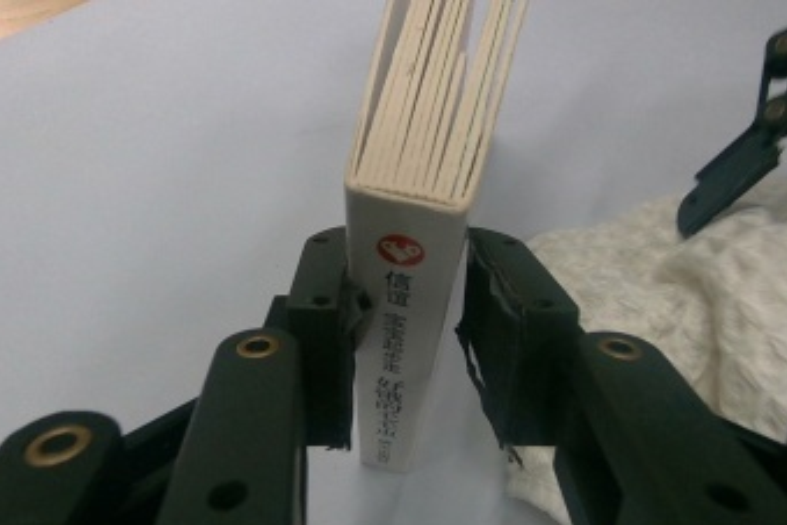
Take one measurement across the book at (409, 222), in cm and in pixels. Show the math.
True size ≈ 1.9 cm
Opposite edges: (346, 207), (463, 236)
Size in pixels = √((463 - 346)² + (236 - 207)²) = 121 px
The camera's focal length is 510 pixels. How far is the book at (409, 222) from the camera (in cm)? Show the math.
Depth = focal length × true size / size in pixels = 510 × 1.9 / 121 = 8.0 cm
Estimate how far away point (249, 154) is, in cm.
24.9
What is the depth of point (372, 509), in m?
0.16
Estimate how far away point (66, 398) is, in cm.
17.8
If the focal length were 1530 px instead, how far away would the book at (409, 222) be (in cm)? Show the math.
Depth = focal length × true size / size in pixels = 1530 × 1.9 / 121 = 24.0 cm
